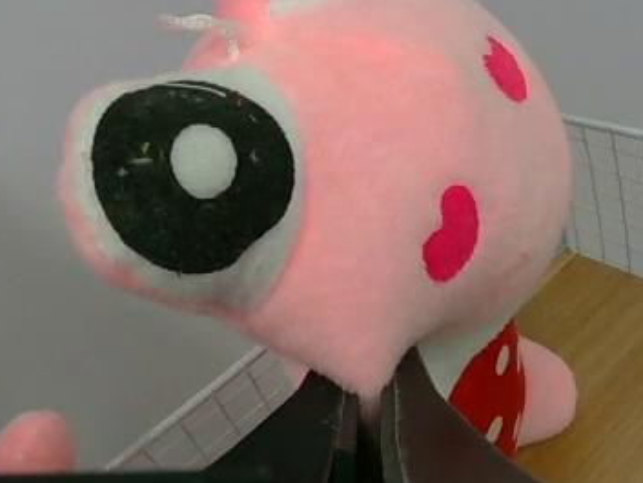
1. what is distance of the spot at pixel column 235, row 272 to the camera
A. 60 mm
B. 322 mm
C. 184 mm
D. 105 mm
D. 105 mm
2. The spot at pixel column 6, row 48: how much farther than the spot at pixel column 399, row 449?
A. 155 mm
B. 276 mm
B. 276 mm
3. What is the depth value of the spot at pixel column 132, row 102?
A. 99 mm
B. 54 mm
A. 99 mm
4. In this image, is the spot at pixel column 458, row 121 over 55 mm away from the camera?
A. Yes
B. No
A. Yes
